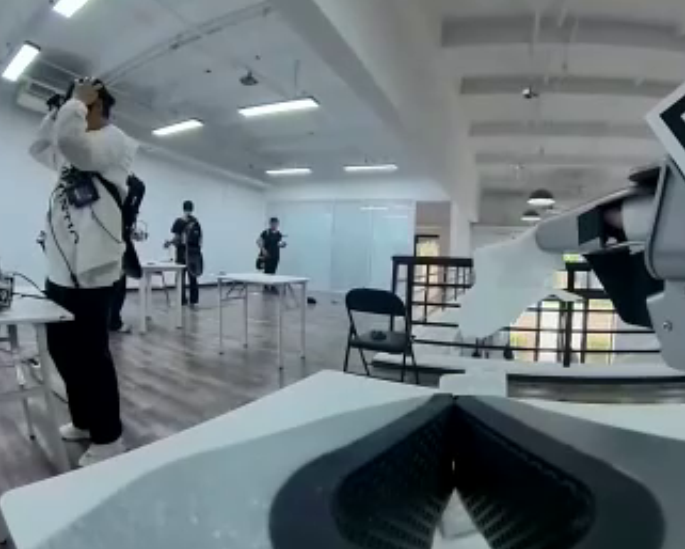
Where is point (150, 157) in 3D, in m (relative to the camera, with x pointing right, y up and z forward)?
(-3.188, 1.778, 5.002)

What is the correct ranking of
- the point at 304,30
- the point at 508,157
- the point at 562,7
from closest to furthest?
1. the point at 304,30
2. the point at 562,7
3. the point at 508,157

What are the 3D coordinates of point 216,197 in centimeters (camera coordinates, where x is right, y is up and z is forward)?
(-227.2, 131.0, 578.9)

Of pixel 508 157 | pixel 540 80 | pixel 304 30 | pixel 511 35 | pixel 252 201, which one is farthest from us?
pixel 252 201

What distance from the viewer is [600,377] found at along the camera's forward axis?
6.331 feet

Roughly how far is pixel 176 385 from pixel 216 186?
4277 mm

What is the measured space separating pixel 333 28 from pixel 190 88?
13.361 ft

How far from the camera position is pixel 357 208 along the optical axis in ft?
17.314

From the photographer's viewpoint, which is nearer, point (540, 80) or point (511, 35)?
point (511, 35)

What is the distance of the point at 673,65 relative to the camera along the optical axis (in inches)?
78.84

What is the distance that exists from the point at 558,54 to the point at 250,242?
18.547 feet

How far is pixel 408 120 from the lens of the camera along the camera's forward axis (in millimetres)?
2444

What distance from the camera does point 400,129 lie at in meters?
2.551

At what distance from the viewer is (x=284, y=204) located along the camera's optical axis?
5753 millimetres

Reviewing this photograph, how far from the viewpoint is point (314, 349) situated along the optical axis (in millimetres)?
3359

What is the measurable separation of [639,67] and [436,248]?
3.914 meters

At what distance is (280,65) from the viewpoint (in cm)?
371.1

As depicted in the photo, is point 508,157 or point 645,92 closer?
point 645,92

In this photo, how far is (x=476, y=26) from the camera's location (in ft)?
8.406

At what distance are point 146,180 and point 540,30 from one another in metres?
5.866

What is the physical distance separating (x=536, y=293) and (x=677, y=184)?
0.137 metres

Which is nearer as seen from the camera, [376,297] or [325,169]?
[376,297]

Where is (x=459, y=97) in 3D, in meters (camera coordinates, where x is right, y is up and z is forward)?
(1.567, 2.565, 3.994)
